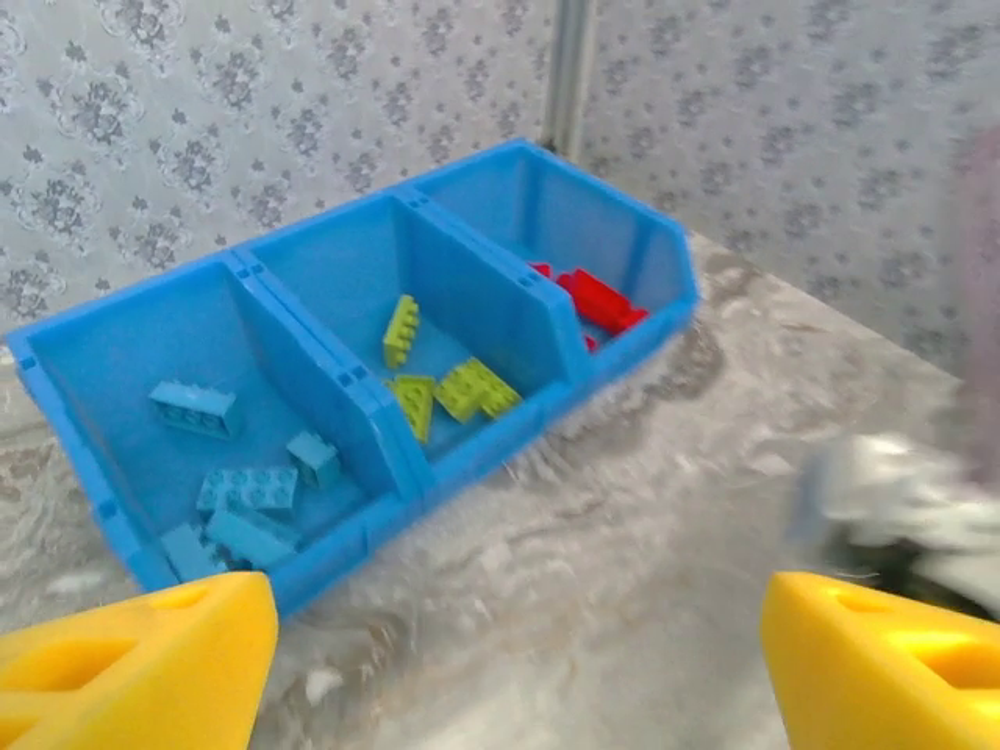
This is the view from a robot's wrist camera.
Using the usual image convention with the origin at the top-left corner, which has a smaller row index: the light blue brick located at (196, 558) or the light blue lego located at (210, 413)? the light blue lego
Taking x to grow rightward, would the offset dx = x_centre - x_object for the light blue lego located at (210, 413) be positive or negative? positive
Would pushing the light blue brick located at (196, 558) toward the gripper mean moving it leftward in the camera's view? no
A horizontal line sweeps up the photo from the bottom edge. Which of the light blue lego located at (210, 413) or the light blue brick located at (196, 558) does it touch first? the light blue brick
